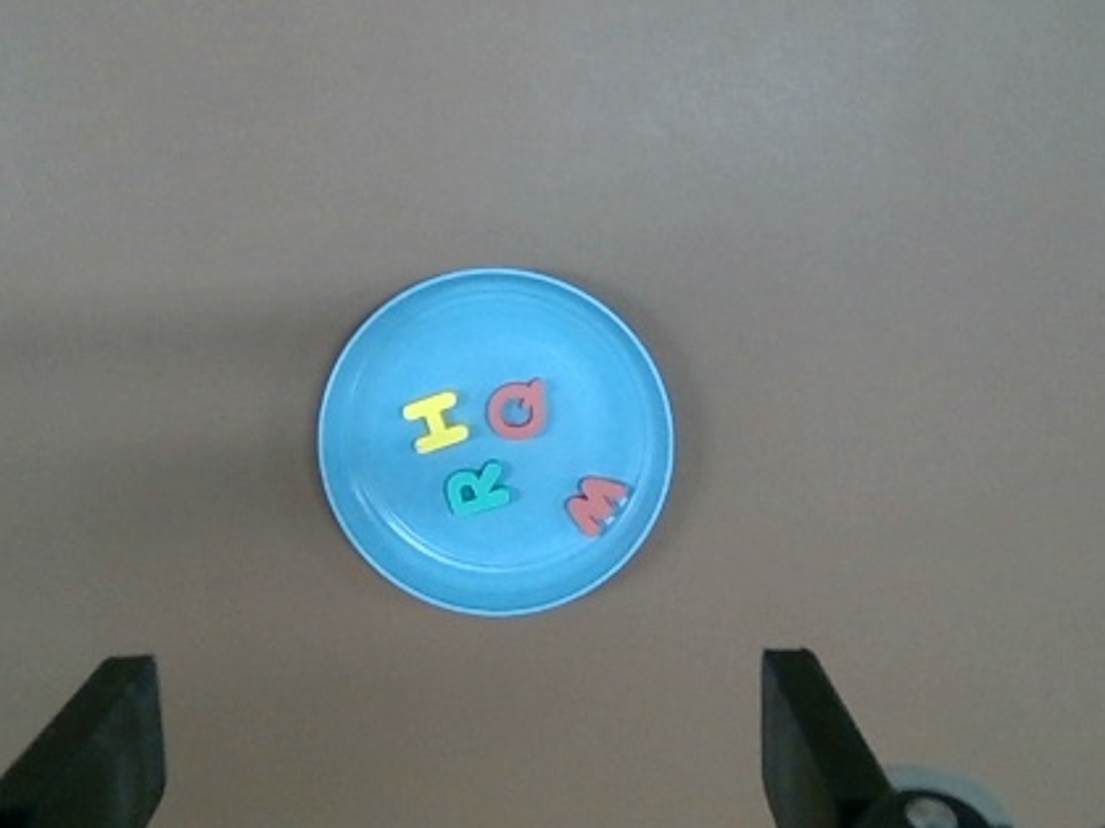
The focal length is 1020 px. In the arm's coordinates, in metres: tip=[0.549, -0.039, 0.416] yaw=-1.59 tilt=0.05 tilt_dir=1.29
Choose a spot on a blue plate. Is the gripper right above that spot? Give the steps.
Blue plate: pixel (528, 570)
Where the gripper would land: (538, 324)
Offset right in the image ≈ -0.006 m
Offset up in the image ≈ -0.143 m
Image right, in the arm's axes = (cos(yaw), sin(yaw)) = (cos(-1.59), sin(-1.59)) = (-0.019, -1.000)
Image up, in the arm's axes = (-sin(yaw), cos(yaw)) = (1.000, -0.019)
Move = offset right · image right + offset up · image up = -0.006 · (-0.019, -1.000) + (-0.143) · (1.000, -0.019) = (-0.143, 0.009) m
Goal = tip + move = (0.549, -0.039) + (-0.143, 0.009) = (0.406, -0.030) m
Length of the move = √((-0.143)² + 0.009²) = 0.143 m
Lined up (within 0.02 m)? 0.143 ≥ 0.02, so no
